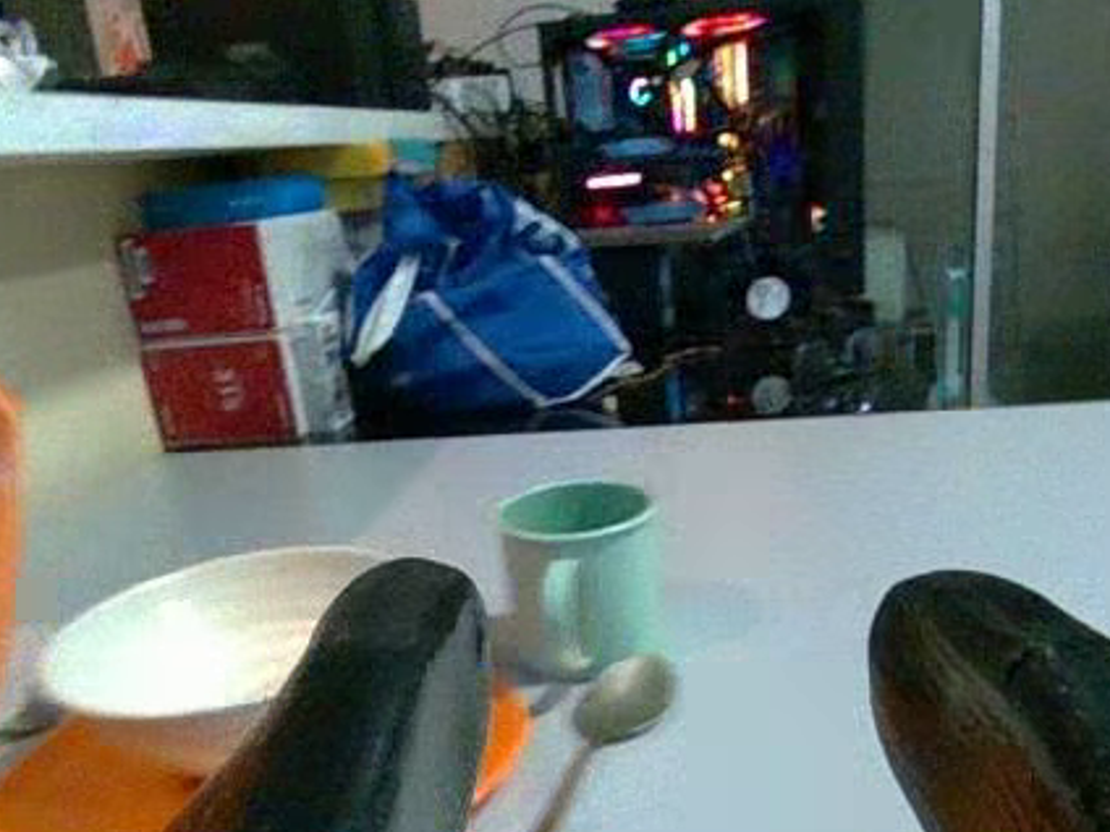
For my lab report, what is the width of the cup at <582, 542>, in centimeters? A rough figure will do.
About 7 centimeters, judging by the image.
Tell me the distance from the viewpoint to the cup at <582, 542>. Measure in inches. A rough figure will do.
Its depth is about 19 inches.
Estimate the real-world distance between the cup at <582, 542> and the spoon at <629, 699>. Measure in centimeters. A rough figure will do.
Best guess: 7 centimeters.
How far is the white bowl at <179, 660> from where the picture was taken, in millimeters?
Its depth is about 491 millimeters.
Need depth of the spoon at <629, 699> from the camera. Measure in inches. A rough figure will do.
19 inches or so.
